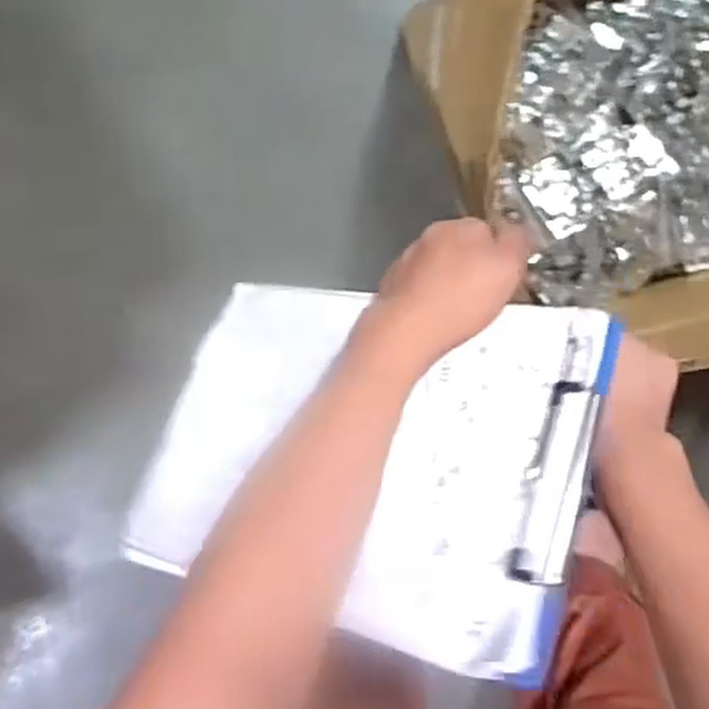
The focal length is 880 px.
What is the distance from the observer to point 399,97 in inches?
39.49

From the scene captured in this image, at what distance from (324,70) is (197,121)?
0.545 feet

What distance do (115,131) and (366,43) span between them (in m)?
0.320

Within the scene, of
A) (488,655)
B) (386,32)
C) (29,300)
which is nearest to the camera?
(488,655)

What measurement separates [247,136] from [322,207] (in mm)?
125

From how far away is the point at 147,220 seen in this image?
1.067 meters

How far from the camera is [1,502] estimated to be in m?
1.176

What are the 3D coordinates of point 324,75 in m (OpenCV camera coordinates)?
(-0.035, -0.329, 1.010)

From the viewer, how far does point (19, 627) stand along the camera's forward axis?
3.759ft

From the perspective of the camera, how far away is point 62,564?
111.0 centimetres

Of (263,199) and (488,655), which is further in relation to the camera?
(263,199)

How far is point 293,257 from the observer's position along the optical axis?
3.479 feet

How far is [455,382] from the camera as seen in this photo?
0.555 metres

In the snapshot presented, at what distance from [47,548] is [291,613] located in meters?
0.812

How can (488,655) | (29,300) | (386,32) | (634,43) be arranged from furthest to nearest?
(29,300) > (386,32) > (634,43) > (488,655)

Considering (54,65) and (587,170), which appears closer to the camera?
(587,170)

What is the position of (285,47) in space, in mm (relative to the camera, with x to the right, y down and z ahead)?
(-81, -362, 1003)

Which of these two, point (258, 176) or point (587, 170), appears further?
point (258, 176)

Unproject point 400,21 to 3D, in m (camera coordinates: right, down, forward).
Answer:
(0.053, -0.379, 0.970)

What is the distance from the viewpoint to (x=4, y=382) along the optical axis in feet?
3.664

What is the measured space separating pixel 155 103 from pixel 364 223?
0.291 metres

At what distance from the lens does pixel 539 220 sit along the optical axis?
823 mm

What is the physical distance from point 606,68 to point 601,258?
0.181 meters
